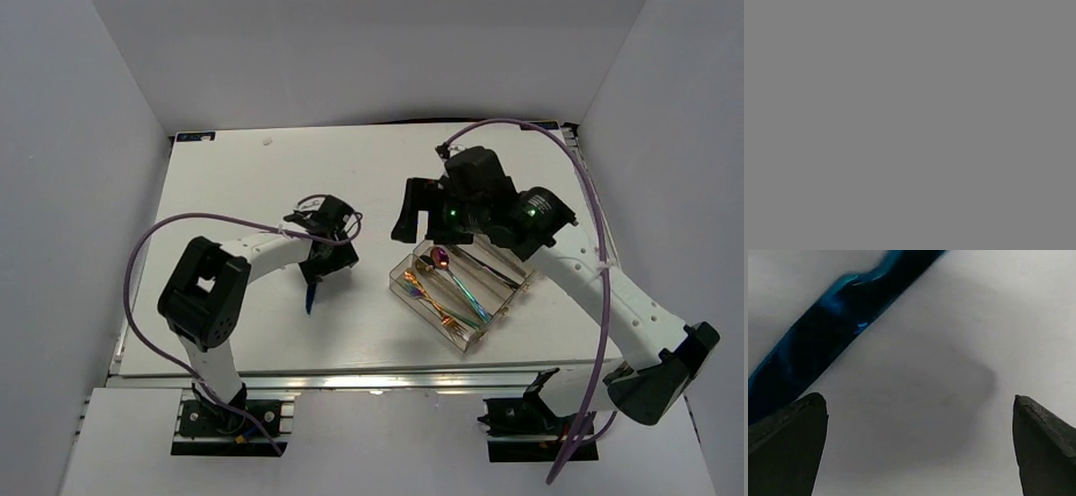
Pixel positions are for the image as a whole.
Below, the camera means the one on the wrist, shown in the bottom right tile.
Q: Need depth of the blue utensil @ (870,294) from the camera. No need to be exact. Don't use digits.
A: Fourteen centimetres
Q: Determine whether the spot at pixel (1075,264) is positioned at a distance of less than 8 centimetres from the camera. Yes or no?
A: No
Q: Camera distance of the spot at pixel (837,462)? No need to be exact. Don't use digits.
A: Eighteen centimetres
